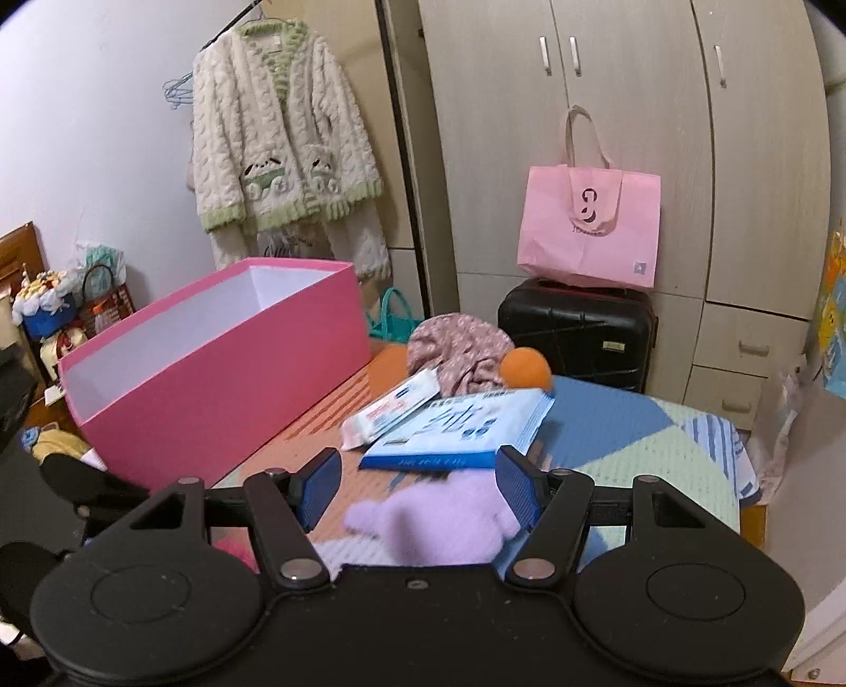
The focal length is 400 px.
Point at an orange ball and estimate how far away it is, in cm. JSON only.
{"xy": [524, 368], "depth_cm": 31.1}
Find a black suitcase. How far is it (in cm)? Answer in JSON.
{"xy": [591, 335], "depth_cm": 76.6}
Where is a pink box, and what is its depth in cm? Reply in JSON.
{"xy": [183, 387], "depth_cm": 25.1}
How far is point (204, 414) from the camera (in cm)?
27.0
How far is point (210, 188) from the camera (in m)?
0.827
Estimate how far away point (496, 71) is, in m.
0.758
